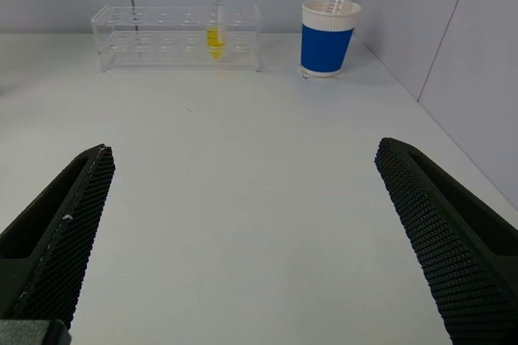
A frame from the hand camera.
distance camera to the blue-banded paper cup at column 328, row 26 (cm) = 45
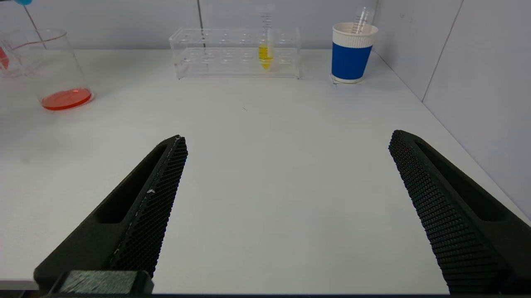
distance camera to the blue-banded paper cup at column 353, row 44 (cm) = 45
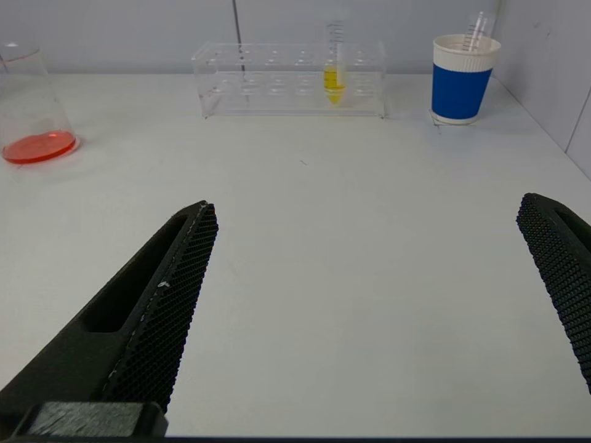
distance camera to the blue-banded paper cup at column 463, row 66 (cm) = 45
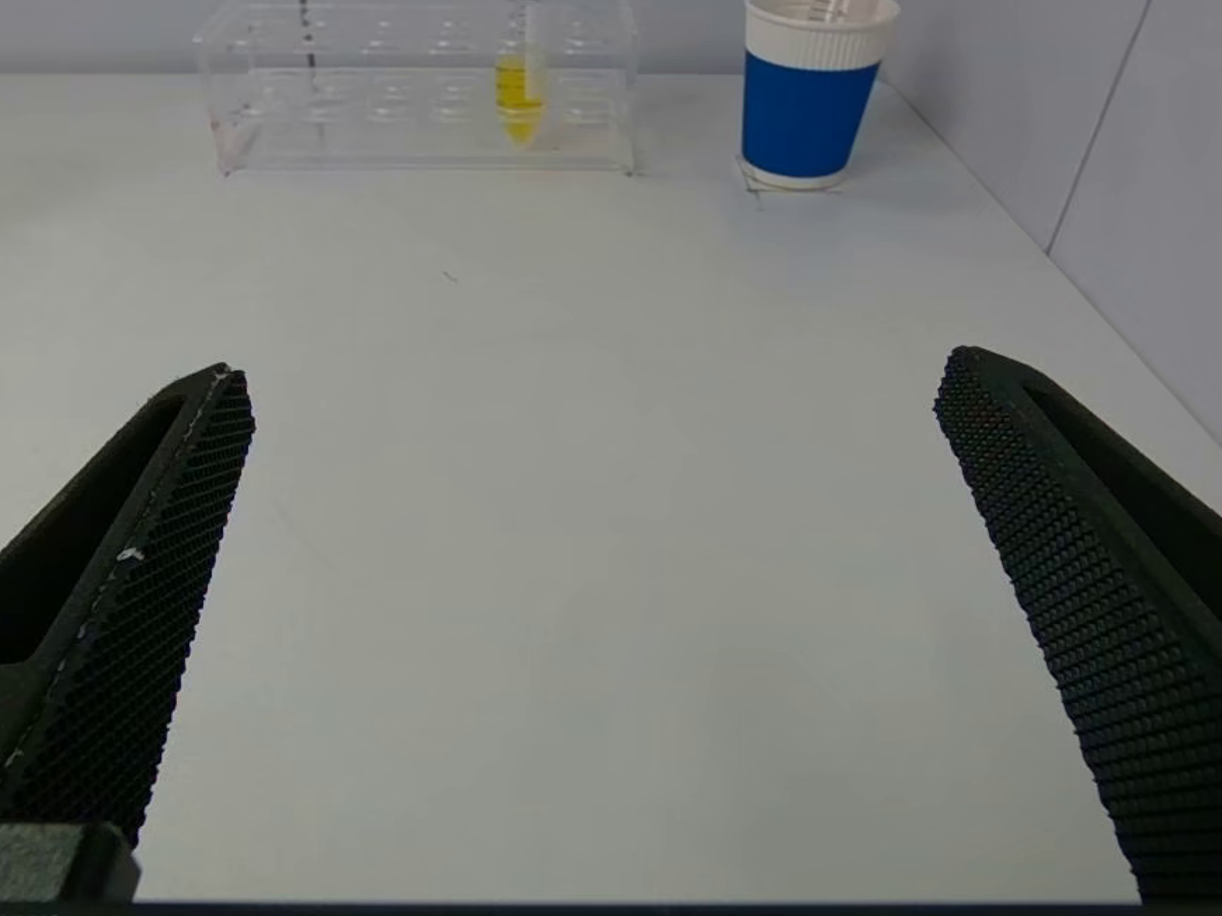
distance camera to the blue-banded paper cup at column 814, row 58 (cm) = 45
